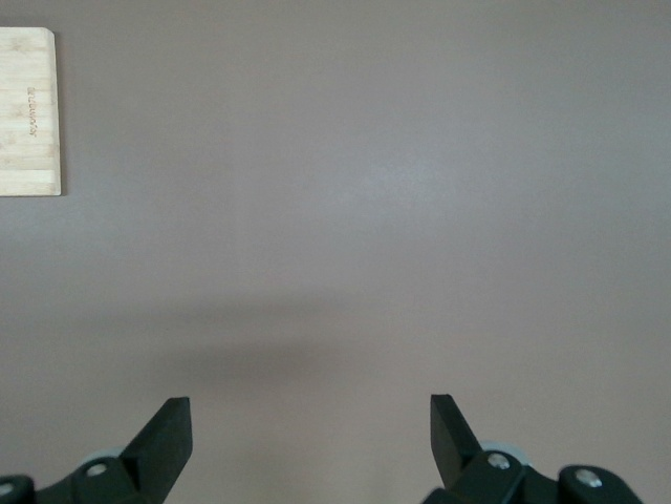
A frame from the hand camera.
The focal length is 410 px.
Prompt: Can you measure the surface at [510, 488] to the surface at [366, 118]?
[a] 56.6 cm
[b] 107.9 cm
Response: [a]

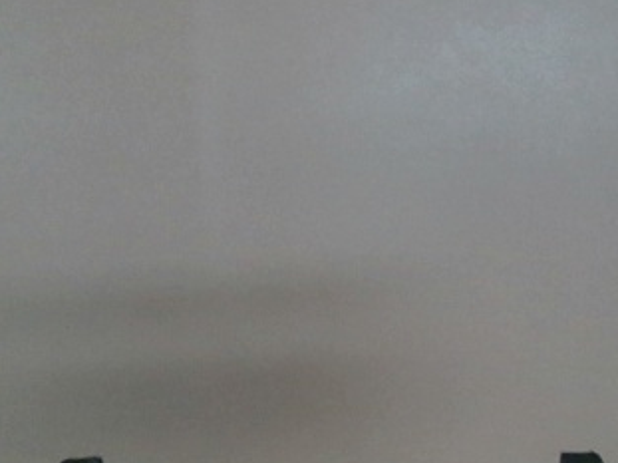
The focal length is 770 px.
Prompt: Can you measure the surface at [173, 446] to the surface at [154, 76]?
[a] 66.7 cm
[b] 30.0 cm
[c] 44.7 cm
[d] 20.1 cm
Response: [b]

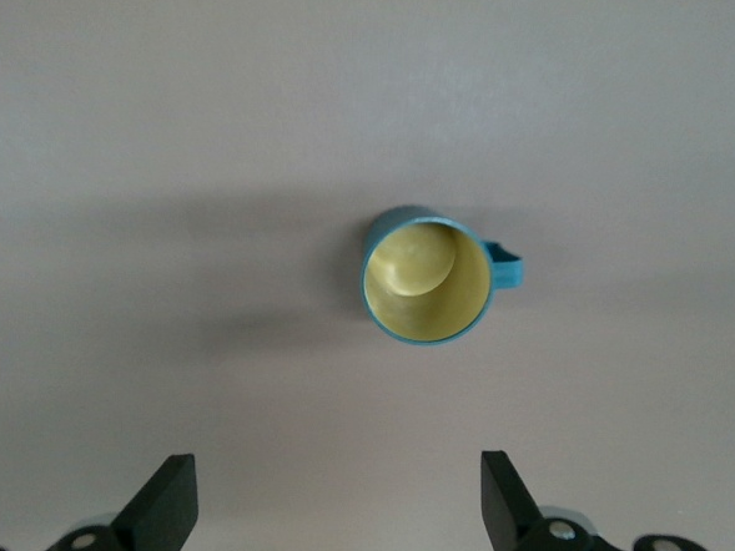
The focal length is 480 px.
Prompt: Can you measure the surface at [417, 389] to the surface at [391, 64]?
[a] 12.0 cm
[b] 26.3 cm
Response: [b]

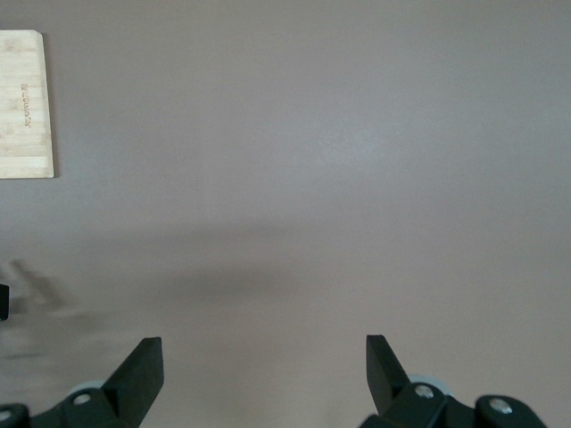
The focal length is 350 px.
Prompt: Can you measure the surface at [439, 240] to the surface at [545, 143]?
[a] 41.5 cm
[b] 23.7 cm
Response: [b]

